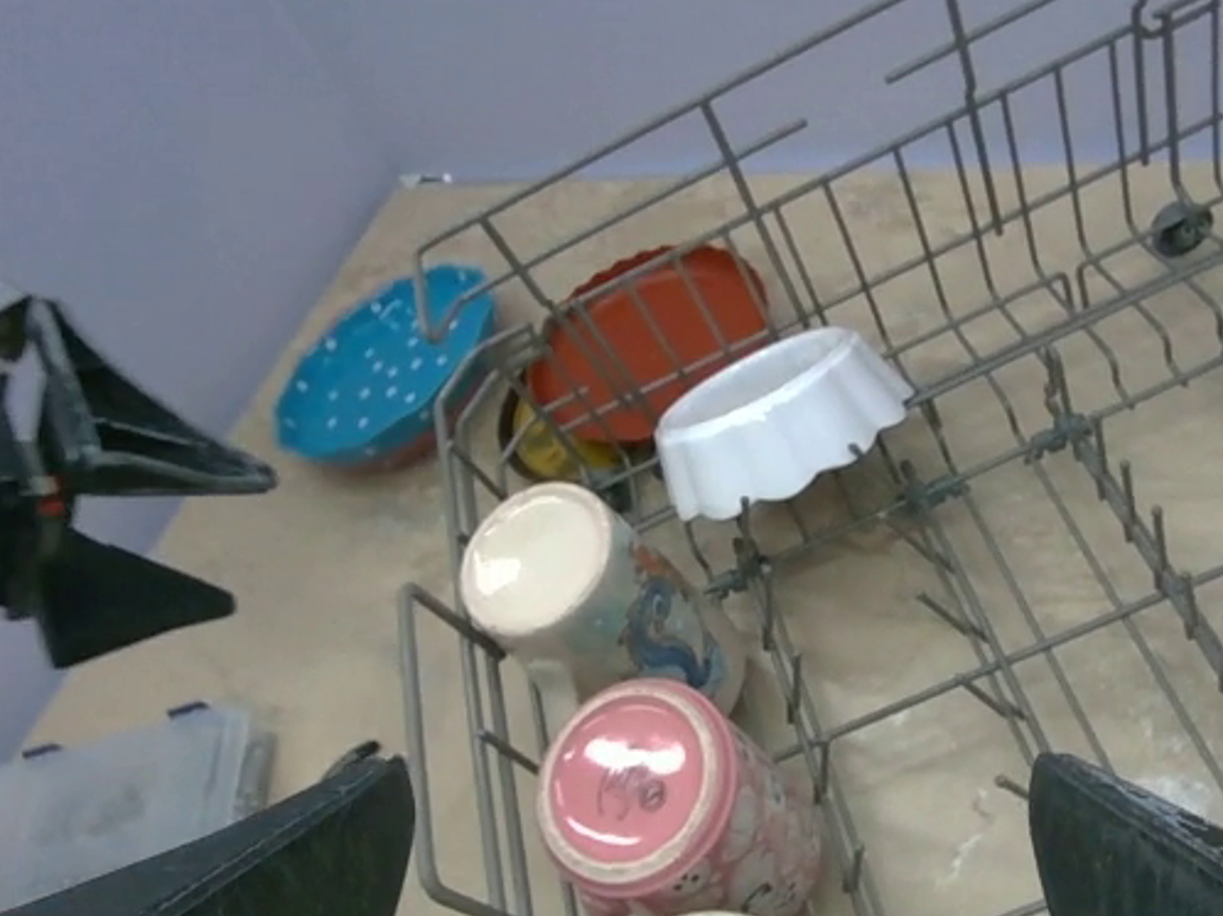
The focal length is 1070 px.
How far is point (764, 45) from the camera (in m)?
0.748
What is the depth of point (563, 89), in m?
0.855
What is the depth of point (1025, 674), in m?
0.518
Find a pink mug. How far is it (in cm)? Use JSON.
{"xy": [683, 828], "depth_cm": 39.1}
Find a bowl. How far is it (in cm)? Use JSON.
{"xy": [784, 416], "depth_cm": 50.7}
